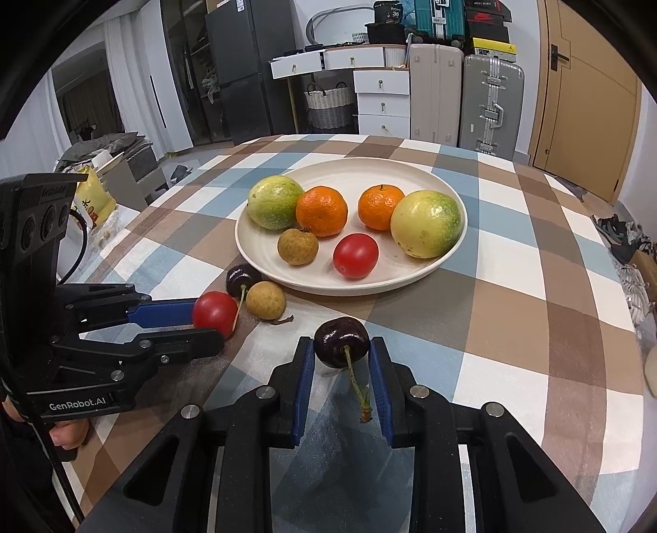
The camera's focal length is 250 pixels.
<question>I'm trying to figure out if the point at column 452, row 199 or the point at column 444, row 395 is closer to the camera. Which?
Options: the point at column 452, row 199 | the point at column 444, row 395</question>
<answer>the point at column 444, row 395</answer>
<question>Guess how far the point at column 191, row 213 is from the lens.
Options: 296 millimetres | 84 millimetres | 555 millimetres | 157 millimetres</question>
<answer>296 millimetres</answer>
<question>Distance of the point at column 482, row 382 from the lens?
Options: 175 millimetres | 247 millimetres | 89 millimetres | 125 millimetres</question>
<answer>125 millimetres</answer>
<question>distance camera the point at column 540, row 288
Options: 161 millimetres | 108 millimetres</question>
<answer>161 millimetres</answer>
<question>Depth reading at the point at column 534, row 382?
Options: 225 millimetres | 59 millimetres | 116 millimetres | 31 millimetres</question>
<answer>116 millimetres</answer>
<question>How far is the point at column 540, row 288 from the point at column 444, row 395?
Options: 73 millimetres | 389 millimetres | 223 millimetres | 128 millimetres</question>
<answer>128 millimetres</answer>
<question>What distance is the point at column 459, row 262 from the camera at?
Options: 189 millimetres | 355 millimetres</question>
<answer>189 millimetres</answer>
